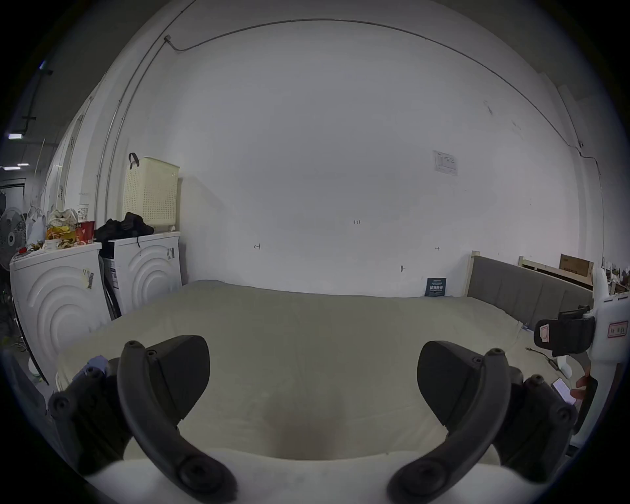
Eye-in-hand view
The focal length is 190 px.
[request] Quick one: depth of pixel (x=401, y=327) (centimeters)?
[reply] The depth is 73.0 cm.
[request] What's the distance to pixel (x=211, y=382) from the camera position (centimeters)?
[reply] It's 36.7 cm away.
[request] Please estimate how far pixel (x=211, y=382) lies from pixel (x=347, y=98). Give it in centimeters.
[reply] Best guess: 166.6 cm.
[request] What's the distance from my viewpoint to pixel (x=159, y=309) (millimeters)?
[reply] About 661 mm from the camera.
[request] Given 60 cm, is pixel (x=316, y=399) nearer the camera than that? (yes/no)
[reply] Yes
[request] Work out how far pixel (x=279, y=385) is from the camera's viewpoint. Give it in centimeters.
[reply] 41.1 cm, roughly.
